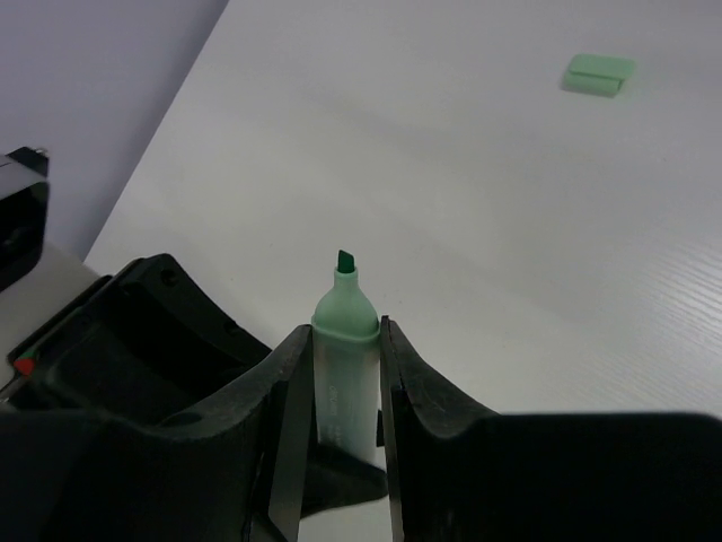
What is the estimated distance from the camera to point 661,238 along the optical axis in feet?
0.932

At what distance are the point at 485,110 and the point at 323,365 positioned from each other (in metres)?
0.294

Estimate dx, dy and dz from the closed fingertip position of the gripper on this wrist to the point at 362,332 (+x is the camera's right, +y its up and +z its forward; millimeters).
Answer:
(5, 1, -9)

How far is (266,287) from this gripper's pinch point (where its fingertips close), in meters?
0.302

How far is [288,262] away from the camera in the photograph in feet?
1.415

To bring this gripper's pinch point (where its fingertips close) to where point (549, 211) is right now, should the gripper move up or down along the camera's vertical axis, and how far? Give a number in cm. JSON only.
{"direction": "up", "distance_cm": 6.4}

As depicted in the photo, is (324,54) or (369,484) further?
(324,54)

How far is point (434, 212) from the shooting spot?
36.6 cm

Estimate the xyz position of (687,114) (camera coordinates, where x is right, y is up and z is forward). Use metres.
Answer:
(0.215, 0.106, 0.292)

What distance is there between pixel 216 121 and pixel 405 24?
0.817 ft

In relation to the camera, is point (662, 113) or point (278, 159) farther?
point (278, 159)

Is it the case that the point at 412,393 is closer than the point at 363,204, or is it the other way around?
the point at 412,393

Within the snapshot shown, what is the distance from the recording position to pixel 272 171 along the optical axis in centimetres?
46.8

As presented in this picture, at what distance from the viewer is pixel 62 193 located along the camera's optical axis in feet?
1.858

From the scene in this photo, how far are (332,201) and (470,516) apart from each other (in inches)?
15.49

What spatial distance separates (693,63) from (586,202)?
11.3 cm

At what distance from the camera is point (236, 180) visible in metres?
0.491

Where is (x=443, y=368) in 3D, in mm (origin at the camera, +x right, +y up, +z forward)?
(61, -71, 336)

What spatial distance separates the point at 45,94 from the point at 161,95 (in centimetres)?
13.3

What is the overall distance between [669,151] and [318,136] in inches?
11.72

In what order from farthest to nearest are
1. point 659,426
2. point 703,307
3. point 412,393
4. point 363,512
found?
point 363,512
point 703,307
point 412,393
point 659,426

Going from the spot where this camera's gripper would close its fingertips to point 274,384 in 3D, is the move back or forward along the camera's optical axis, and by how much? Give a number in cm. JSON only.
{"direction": "back", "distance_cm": 5.6}

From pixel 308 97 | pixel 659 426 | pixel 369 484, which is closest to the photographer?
pixel 659 426

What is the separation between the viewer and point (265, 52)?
514 mm

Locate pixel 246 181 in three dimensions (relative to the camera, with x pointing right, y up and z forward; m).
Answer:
(-0.127, 0.101, 0.484)

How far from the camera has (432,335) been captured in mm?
346

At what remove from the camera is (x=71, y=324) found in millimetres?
151
